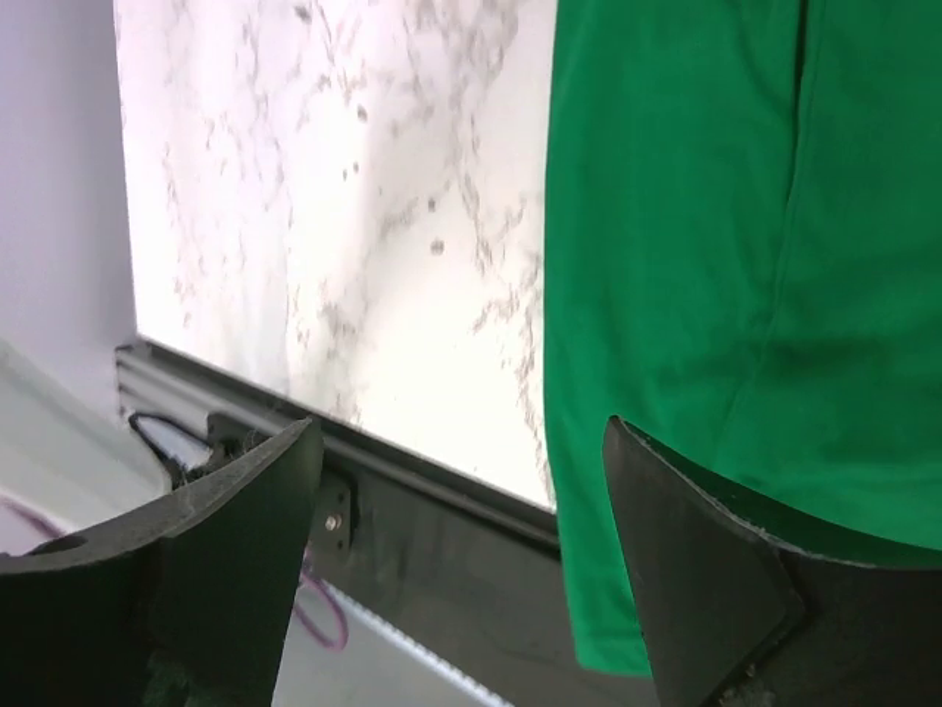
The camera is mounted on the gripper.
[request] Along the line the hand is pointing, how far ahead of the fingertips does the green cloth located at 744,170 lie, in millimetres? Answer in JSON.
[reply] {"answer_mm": 131}
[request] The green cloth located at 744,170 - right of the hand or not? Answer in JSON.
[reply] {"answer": true}
